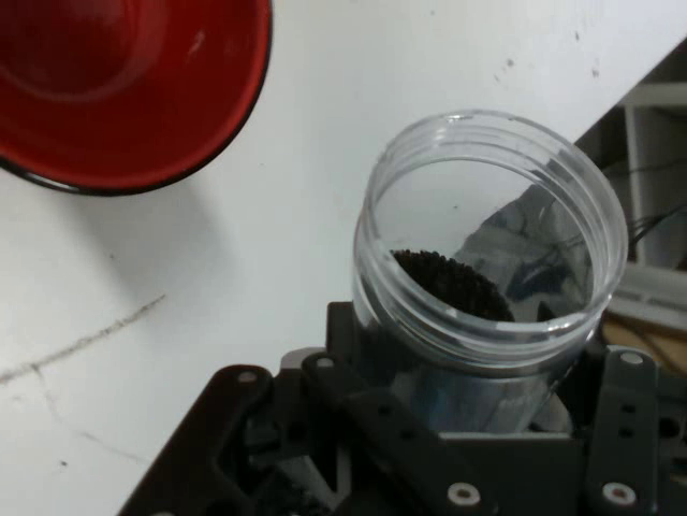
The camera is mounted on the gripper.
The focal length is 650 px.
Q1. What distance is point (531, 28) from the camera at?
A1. Around 20.7 inches.

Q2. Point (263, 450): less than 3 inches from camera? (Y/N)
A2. N

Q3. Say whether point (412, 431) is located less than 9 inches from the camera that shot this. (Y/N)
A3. Y

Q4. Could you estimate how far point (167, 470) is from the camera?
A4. That's 4.2 inches.

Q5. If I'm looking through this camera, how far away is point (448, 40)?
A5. It's roughly 18.4 inches from the lens.

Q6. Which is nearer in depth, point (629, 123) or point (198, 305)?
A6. That's point (198, 305).

